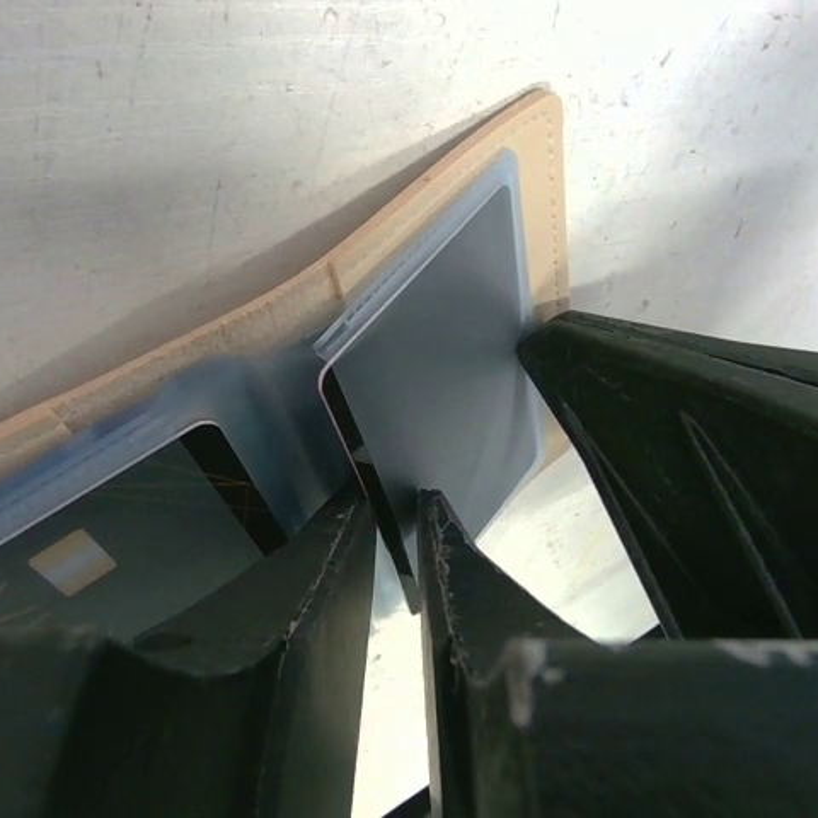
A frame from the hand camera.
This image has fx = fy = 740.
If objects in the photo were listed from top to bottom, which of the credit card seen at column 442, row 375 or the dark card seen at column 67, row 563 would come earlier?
the credit card

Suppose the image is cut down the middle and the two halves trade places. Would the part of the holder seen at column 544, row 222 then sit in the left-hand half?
yes

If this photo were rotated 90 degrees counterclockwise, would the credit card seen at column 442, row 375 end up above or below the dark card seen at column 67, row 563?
above

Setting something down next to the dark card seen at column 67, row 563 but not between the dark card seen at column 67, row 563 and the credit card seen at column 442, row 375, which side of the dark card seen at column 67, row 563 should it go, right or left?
left

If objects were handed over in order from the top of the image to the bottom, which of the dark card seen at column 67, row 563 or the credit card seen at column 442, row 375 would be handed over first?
the credit card

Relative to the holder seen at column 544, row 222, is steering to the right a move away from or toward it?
toward

